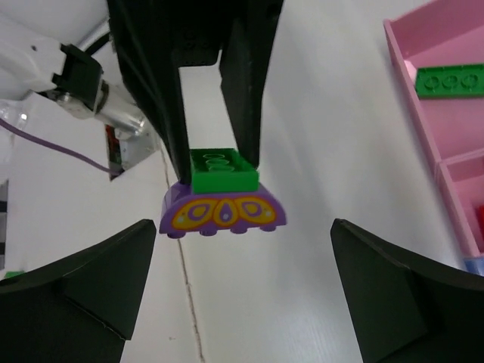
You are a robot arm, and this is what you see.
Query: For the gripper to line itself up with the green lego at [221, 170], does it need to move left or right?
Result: left
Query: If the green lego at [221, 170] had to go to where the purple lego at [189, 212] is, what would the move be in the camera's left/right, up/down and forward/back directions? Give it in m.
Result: left: 0.014m, down: 0.020m, back: 0.008m
